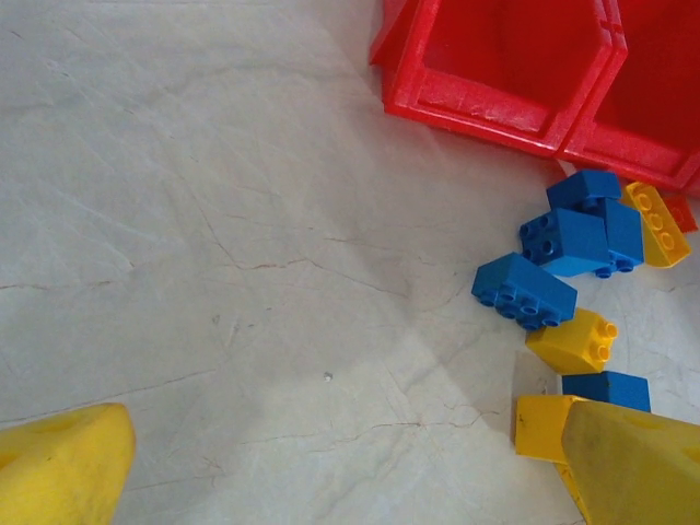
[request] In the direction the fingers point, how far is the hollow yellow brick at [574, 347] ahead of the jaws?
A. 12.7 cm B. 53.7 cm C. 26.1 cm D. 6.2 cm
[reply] A
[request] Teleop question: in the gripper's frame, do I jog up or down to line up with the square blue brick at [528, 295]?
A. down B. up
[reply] A
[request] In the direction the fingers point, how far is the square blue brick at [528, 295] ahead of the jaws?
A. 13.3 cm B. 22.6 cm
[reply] A
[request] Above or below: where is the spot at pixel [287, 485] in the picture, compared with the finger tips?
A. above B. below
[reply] B
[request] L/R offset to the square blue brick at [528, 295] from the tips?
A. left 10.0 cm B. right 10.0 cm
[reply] B
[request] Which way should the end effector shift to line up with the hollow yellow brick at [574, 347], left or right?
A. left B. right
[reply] B
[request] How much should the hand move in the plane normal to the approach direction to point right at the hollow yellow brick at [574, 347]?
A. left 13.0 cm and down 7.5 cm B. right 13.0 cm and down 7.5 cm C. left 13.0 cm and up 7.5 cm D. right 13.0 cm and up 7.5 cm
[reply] B
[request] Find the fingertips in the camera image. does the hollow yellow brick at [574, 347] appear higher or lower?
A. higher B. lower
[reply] A
